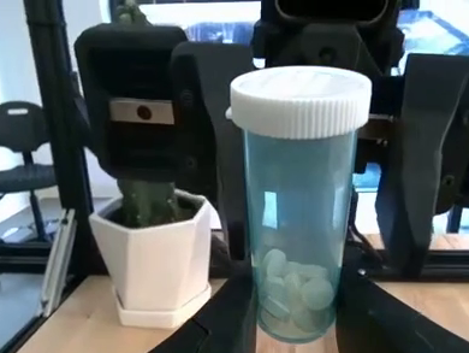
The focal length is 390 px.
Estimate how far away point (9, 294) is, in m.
2.194
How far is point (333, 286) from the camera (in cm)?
9.4
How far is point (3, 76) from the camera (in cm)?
285.4
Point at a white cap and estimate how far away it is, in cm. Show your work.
Position in the image: (301, 103)
Endpoints: (231, 103), (369, 103)
Size in the image = 369 - 231 = 138 px
Actual size ≈ 2.7 cm
Depth = focal length × actual size / size in the image = 390 × 2.7 / 138 = 7.6 cm
